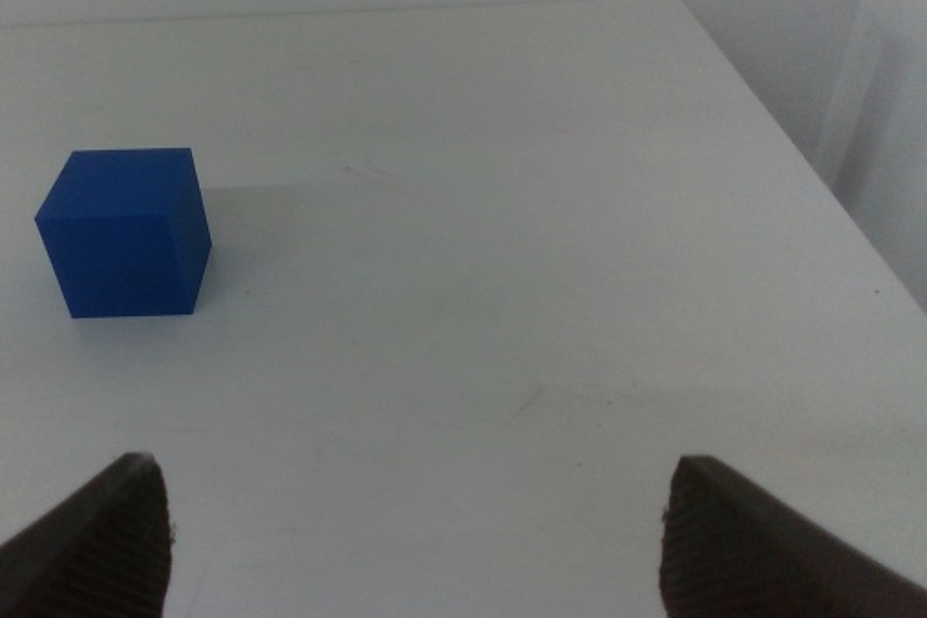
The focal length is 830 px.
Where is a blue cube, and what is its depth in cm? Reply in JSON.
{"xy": [127, 231], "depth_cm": 31.9}
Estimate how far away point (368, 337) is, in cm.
33.4
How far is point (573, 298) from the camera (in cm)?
34.7
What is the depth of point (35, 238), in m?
0.40
